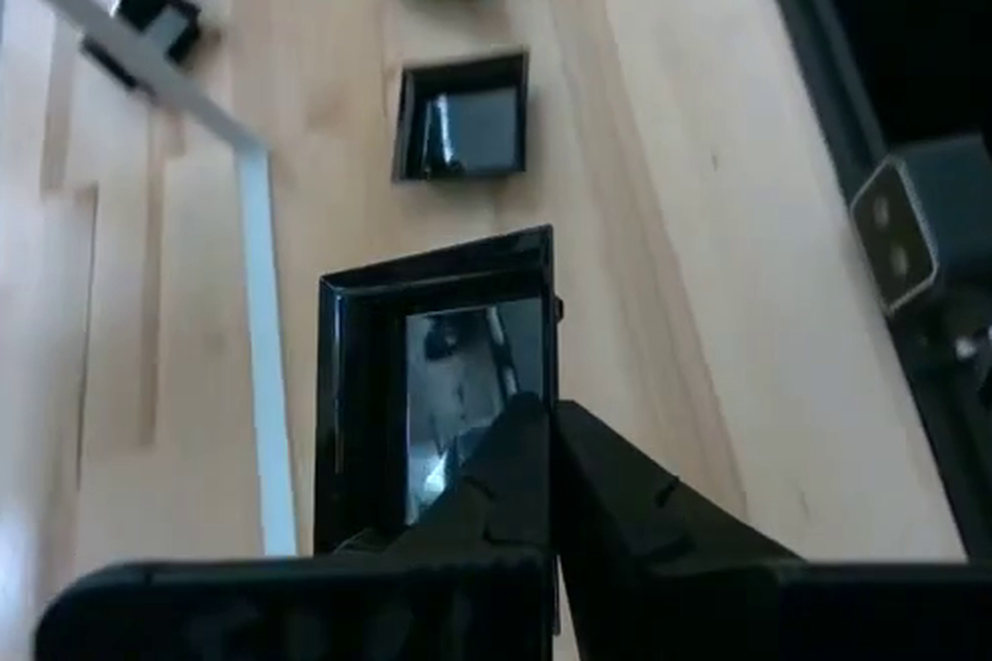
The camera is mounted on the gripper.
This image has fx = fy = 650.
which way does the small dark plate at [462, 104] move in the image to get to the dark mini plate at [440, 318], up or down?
down
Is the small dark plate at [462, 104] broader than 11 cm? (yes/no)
no
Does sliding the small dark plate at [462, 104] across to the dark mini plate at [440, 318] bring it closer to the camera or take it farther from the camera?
closer
